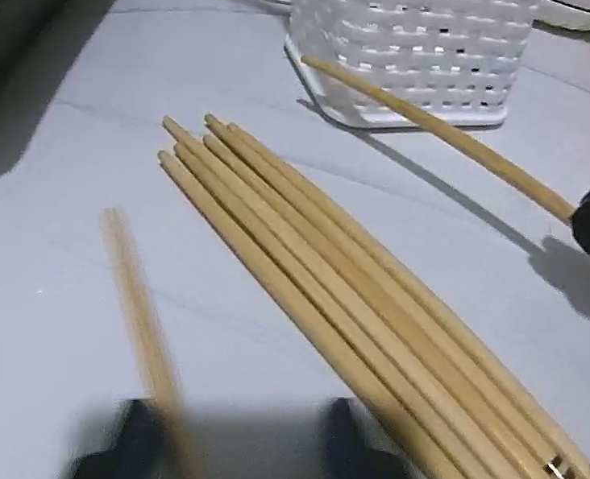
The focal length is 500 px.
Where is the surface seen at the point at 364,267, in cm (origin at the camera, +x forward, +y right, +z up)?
(15.9, 2.3, -0.9)

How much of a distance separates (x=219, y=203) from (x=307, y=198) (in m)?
0.032

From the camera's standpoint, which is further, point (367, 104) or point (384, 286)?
point (367, 104)

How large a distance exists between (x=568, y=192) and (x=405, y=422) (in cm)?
14.8

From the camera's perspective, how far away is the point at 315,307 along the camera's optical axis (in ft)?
0.491

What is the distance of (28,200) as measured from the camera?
0.176 m

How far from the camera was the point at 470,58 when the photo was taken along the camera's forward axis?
0.200 meters

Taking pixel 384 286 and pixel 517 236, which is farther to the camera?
pixel 517 236

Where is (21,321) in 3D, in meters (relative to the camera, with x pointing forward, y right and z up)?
(0.139, -0.087, -0.025)

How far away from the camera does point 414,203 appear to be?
18.9 centimetres

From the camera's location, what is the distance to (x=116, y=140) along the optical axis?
0.665 ft

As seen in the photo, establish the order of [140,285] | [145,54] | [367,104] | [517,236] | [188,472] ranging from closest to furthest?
[188,472] < [140,285] < [517,236] < [367,104] < [145,54]

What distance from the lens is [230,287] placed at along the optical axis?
0.510 feet

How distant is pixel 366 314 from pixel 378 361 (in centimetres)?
1.6

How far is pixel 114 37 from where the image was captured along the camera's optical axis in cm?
27.5

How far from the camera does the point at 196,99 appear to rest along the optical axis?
22.7 centimetres

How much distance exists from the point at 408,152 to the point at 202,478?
0.157m

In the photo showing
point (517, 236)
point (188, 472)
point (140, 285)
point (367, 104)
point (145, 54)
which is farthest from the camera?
point (145, 54)

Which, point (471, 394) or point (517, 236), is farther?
point (517, 236)

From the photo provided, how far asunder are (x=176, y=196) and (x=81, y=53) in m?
0.148

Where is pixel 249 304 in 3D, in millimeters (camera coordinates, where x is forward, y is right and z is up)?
(152, -14, -20)

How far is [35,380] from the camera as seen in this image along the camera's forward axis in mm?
127

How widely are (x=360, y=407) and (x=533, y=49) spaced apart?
313 millimetres
